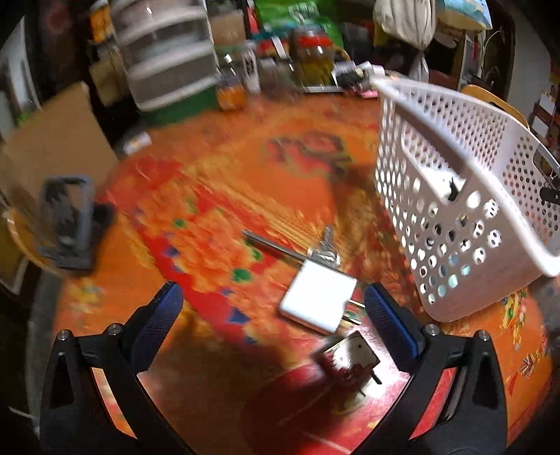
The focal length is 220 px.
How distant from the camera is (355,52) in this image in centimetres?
79.1

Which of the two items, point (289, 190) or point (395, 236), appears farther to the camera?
point (289, 190)

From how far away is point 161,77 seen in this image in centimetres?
36.4

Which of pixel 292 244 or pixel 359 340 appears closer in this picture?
pixel 359 340

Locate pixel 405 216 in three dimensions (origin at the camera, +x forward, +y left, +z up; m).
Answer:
(0.155, -0.110, 0.003)

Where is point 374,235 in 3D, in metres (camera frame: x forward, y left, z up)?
(0.198, -0.101, -0.016)

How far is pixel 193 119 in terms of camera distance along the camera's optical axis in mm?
441

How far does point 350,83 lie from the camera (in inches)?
16.44

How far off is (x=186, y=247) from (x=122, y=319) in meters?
0.11

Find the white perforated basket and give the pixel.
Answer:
[464,167]

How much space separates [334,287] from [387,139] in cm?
13.6

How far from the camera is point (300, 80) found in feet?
1.34

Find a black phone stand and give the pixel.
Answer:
(69, 223)

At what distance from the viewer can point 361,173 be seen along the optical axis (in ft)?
0.85

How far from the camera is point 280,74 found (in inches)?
15.40

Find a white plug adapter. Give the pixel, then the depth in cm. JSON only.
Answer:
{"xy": [317, 301], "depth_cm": 13.7}

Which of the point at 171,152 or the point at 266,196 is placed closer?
the point at 266,196

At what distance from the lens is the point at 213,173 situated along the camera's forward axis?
0.29 meters

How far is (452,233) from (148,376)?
0.26m

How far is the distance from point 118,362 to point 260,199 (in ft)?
0.71
